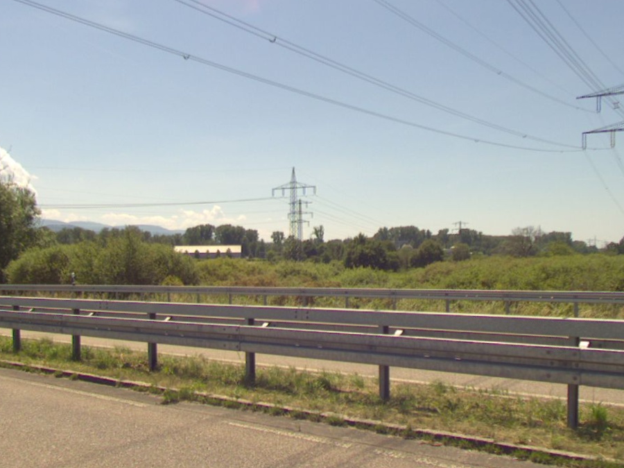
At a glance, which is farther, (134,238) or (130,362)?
(134,238)

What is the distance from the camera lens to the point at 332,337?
737cm

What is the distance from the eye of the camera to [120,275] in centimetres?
4860

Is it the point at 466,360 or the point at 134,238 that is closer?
the point at 466,360

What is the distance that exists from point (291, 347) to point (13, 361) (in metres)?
5.36

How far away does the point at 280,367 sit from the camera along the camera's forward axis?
10472 mm

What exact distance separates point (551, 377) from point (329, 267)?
199ft

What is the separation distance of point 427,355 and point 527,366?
97 centimetres

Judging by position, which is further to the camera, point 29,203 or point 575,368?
point 29,203

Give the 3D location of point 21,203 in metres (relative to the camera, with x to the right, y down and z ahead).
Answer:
(-29.43, -3.00, 68.80)

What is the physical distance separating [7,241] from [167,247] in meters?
18.2

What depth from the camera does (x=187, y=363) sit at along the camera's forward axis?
10.1 m

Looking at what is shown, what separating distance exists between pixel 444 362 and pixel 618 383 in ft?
5.00

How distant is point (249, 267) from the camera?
6283cm

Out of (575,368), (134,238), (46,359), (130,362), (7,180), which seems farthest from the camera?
(7,180)

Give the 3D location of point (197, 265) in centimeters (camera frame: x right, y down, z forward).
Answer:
(-1022, 271, 6121)

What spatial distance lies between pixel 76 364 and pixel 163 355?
1.41 m

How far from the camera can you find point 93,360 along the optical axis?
11051 millimetres

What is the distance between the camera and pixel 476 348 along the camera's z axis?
20.8 ft

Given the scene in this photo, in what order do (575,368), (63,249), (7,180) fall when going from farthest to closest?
(7,180)
(63,249)
(575,368)

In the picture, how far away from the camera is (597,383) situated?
223 inches

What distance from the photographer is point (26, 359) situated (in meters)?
11.0

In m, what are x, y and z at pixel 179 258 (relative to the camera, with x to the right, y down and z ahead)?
(-10.76, 1.93, 55.19)
